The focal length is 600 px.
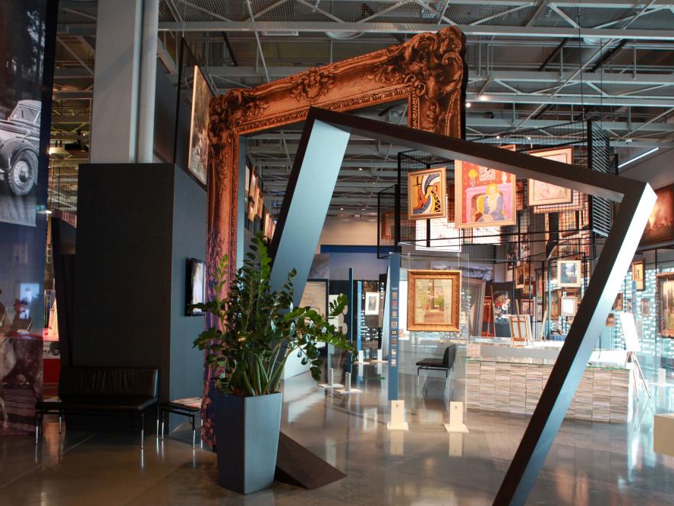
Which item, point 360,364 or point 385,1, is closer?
point 385,1

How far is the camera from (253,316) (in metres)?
4.71

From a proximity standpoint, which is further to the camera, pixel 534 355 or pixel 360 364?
pixel 360 364

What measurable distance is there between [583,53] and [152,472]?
1046 centimetres

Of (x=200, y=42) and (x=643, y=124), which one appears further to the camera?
(x=643, y=124)

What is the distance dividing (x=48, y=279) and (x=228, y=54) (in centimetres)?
769

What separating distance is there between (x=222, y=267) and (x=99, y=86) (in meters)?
4.04

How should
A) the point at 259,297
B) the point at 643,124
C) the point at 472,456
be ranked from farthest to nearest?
the point at 643,124, the point at 472,456, the point at 259,297

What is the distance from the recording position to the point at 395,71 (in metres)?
5.23

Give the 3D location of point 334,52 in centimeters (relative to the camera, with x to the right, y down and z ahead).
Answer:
(-5, -390, 1157)

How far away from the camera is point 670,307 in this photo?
14.4 meters

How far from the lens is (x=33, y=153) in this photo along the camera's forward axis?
23.9 ft

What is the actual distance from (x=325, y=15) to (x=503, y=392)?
20.9 feet

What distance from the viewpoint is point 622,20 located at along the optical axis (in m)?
9.02

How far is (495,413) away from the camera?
8688mm

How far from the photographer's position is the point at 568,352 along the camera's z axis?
128 inches

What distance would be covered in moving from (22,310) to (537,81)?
31.5 feet

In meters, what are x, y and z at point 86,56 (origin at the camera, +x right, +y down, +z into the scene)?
(-4.72, -3.70, 11.35)

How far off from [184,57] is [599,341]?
12.9 meters

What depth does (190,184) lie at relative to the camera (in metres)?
8.12

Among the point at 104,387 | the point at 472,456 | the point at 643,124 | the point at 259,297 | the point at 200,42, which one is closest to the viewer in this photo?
the point at 259,297

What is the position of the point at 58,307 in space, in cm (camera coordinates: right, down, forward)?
(-346, 68, 750)

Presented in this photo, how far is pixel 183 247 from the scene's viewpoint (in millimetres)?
7809
